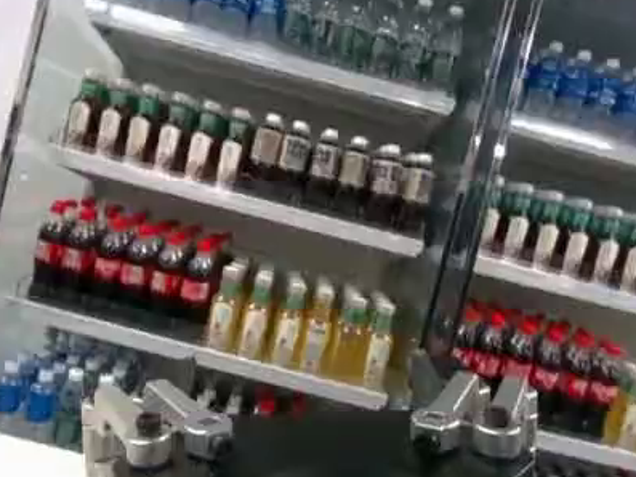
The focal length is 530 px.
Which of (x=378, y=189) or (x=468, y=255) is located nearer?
(x=468, y=255)

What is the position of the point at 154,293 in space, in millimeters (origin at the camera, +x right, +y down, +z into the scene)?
(-376, 127, 1197)

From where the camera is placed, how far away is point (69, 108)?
50.67 inches

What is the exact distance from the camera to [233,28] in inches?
49.69

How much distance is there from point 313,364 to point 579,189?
900 mm

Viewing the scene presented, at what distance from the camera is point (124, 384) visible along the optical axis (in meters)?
1.229

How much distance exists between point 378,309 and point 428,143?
19.04 inches

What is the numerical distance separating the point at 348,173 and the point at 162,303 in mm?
527

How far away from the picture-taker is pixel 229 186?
1239mm

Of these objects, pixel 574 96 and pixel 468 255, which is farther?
pixel 574 96

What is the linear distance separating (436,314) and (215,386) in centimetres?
62.3

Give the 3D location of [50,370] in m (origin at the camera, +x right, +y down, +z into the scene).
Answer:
(-0.631, 0.311, 1.206)

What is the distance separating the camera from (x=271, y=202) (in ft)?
4.079

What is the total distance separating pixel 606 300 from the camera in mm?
1244

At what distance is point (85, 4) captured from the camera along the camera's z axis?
3.935 feet

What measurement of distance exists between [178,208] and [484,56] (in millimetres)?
898

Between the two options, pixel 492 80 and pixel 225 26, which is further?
pixel 225 26

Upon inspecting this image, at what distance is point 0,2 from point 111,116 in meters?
0.935

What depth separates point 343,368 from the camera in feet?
4.047

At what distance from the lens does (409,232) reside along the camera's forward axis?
1.269 m

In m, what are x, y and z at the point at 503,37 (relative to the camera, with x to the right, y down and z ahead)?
(0.379, -0.410, 1.113)
